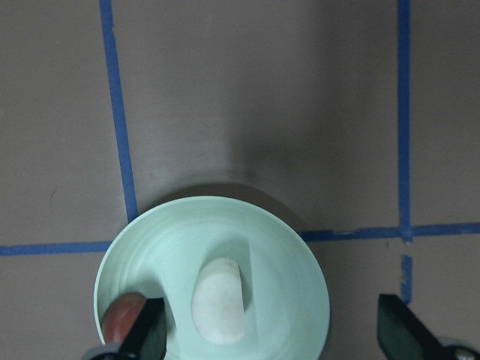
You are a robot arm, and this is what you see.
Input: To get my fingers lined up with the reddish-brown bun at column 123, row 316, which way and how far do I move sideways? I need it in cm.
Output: 10.0 cm to the left.
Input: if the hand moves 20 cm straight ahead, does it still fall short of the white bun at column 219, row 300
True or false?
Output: False.
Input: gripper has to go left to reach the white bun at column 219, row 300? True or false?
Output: True.
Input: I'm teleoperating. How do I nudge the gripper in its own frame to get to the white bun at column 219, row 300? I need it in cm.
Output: 3.1 cm to the left, 4.6 cm down, 10.4 cm forward.
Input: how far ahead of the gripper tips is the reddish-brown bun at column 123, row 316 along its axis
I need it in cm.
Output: 8.9 cm.
